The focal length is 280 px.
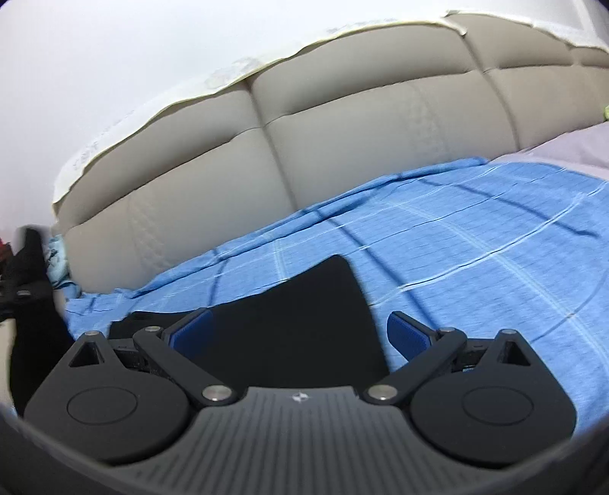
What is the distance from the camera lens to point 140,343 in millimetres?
75

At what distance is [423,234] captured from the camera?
316 millimetres

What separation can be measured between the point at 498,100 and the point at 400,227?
0.603m

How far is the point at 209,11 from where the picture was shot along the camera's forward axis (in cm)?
57.7

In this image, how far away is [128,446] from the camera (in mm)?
33

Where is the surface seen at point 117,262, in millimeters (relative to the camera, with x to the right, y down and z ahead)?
(-444, 55, 585)

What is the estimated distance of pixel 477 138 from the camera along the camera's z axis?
0.558m

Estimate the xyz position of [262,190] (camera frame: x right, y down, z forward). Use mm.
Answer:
(-77, -106, 591)

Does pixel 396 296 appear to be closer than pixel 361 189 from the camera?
Yes

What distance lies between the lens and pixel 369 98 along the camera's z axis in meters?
0.577

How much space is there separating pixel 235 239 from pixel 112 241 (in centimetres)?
32.8

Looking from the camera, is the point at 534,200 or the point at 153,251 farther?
the point at 153,251

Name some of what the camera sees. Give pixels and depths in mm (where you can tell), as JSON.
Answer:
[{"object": "black pants", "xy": [305, 324]}, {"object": "blue striped sheet", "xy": [476, 259], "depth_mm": 240}, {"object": "lilac cover", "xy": [563, 148]}, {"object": "cream cloth", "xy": [152, 110], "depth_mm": 580}, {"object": "beige sofa backrest", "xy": [343, 125], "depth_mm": 576}]

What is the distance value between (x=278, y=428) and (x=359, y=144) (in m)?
0.593

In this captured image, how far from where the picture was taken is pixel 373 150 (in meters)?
0.567

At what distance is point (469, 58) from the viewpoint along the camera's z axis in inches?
22.76

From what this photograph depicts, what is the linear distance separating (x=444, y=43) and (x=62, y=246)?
1268 mm

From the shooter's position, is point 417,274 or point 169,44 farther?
point 169,44
